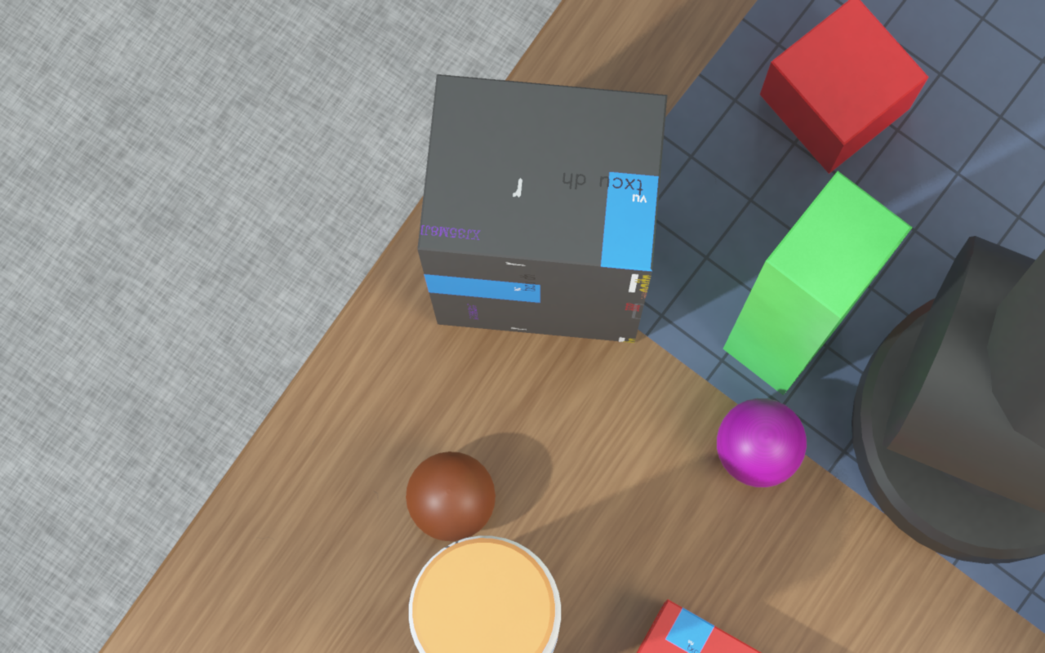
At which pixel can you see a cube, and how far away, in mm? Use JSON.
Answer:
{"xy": [842, 84], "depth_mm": 907}

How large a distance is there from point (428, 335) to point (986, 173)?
10.69 inches

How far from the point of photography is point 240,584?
36.11 inches

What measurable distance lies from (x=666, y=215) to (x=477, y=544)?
22.0 centimetres

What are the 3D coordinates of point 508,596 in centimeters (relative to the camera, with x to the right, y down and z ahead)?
(-0.6, 10.5, 79.4)

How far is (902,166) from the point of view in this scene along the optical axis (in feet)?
3.119

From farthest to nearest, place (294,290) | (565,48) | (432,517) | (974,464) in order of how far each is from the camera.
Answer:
1. (294,290)
2. (565,48)
3. (432,517)
4. (974,464)

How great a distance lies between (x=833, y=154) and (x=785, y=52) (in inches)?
2.06

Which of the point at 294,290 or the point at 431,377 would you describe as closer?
the point at 431,377

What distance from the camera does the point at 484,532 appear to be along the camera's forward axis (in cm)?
92.1

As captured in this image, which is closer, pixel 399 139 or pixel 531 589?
pixel 531 589

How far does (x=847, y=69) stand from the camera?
2.978 ft

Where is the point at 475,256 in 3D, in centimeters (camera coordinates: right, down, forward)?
(-1.8, -2.7, 79.0)

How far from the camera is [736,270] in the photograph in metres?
0.942

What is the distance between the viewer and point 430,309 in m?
0.940

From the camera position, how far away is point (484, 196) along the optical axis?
79.1 cm

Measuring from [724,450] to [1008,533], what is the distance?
128 mm

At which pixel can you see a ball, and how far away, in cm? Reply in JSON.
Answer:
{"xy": [761, 442], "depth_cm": 88.7}

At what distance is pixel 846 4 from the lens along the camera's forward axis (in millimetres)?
914
